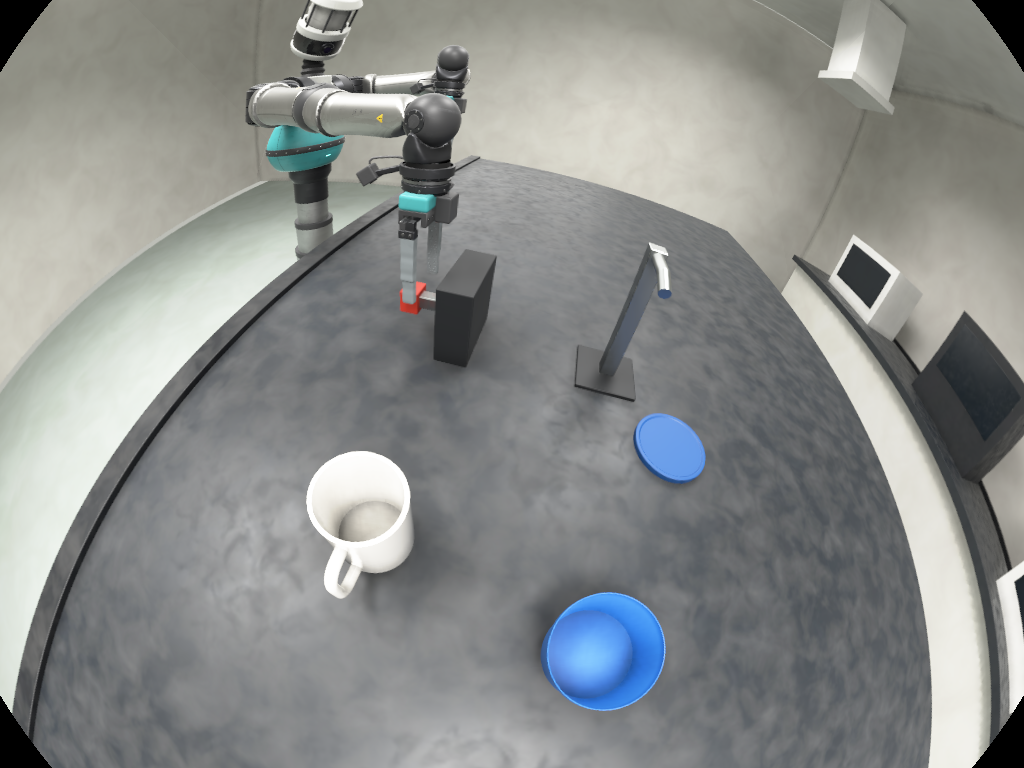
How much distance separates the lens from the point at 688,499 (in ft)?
1.353

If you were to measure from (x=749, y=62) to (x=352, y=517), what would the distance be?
451.3 centimetres

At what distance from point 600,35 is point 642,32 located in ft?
1.376

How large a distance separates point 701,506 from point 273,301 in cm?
75.5

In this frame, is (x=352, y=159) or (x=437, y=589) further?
(x=352, y=159)

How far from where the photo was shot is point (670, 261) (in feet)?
3.222

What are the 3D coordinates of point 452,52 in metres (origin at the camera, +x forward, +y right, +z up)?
(0.514, -0.122, 0.682)

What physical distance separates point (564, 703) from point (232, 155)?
5704 millimetres

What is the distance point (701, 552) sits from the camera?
360 millimetres

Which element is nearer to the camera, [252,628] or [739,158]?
[252,628]

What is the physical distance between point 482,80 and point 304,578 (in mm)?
4139

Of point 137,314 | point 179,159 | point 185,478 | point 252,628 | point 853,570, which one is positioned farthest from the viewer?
point 179,159

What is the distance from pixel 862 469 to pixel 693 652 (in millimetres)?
618

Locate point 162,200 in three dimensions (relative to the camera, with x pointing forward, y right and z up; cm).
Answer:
(229.3, -391.7, 205.6)

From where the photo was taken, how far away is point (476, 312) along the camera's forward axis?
474 millimetres

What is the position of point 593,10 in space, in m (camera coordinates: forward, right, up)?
(2.056, 0.779, 3.569)

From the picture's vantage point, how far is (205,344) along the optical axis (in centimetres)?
43.6

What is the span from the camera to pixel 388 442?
40.4 centimetres

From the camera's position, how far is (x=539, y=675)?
252mm

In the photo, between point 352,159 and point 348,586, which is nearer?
point 348,586

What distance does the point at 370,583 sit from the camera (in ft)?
0.946

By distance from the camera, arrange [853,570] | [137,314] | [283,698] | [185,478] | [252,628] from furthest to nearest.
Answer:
[137,314]
[853,570]
[185,478]
[252,628]
[283,698]

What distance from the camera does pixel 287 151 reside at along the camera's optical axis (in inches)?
24.88
